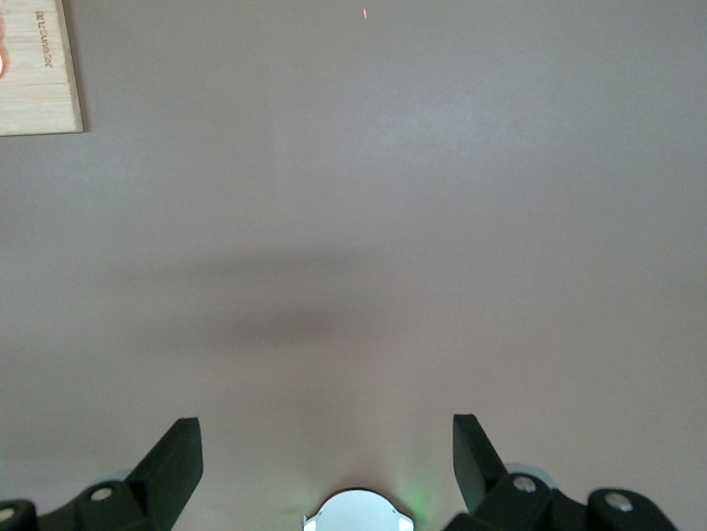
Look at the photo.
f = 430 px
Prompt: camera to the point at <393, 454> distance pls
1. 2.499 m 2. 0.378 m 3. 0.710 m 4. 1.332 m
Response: 3

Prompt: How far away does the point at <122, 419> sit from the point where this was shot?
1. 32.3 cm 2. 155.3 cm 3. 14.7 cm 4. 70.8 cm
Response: 4

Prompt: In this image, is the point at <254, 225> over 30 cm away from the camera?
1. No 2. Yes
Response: 2

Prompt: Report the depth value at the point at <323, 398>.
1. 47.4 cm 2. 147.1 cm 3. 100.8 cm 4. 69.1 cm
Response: 4

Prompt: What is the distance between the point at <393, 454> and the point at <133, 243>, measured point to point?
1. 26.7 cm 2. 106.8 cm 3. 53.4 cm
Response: 3

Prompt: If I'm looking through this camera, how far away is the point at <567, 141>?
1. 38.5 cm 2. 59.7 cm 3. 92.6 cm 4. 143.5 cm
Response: 2

